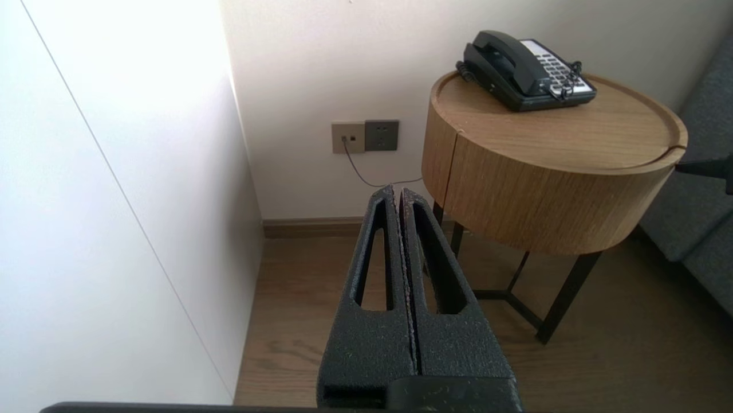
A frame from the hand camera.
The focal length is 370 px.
Question: Point [366, 92] is how far from the camera?
Answer: about 35.4 inches

Question: Point [219, 227] is how far from the camera?
Answer: about 29.8 inches

Question: Point [329, 83] is how far from the camera?
Answer: about 34.4 inches

Question: Point [489, 260] is how far from the camera?
Answer: about 46.2 inches

Question: Point [690, 78] is how far from the camera?
Answer: about 37.5 inches

